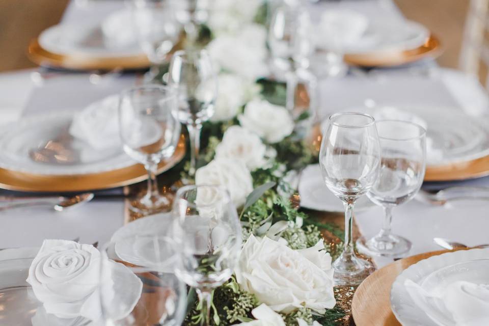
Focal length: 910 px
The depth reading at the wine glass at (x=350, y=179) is 1.18 meters.
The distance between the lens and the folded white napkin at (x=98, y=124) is 1.55 meters.
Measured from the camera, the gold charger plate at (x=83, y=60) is 2.01 meters away.
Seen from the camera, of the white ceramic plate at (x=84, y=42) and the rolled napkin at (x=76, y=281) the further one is the white ceramic plate.
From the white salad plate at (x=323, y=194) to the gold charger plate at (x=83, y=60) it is 0.82 meters.
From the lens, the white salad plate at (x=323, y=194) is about 1.39 meters away.
